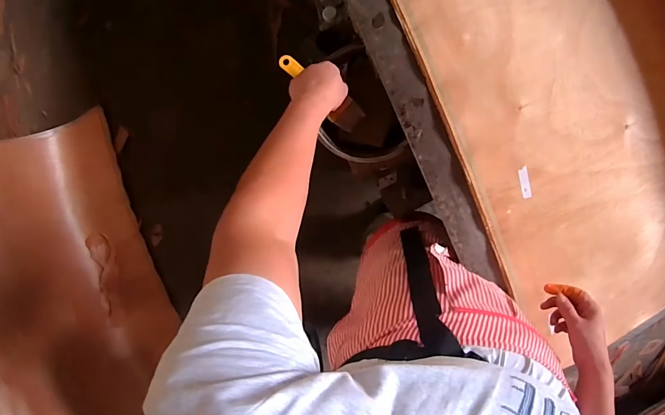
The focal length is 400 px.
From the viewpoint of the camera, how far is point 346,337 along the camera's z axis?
0.486 meters

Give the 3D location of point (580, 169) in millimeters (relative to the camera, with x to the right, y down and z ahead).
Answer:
(354, -50, 490)

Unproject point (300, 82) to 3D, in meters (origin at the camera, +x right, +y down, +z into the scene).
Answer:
(-0.048, -0.170, 0.529)

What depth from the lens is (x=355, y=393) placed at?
0.204 metres

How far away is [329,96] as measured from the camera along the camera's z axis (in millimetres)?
502

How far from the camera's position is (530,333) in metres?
0.419

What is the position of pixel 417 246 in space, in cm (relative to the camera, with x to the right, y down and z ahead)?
(12.4, 5.8, 57.7)

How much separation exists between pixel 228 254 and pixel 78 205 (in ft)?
4.727

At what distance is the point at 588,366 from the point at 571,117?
1.142 feet

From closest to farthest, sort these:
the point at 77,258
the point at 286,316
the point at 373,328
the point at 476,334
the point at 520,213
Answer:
the point at 286,316 < the point at 476,334 < the point at 373,328 < the point at 520,213 < the point at 77,258

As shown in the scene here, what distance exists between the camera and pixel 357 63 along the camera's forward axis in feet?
1.997

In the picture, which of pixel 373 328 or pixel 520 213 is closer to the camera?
pixel 373 328

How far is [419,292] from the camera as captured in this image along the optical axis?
1.520 ft

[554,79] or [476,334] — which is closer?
[476,334]

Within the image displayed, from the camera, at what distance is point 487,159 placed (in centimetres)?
51.3

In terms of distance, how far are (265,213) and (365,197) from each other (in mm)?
917

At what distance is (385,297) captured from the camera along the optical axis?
1.660 ft

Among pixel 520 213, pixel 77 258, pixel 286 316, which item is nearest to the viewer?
pixel 286 316

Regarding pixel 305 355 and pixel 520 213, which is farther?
pixel 520 213

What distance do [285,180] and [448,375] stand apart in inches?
9.56

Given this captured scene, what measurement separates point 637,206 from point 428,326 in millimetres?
393

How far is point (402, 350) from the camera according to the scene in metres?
0.383

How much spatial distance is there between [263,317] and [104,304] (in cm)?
152.0
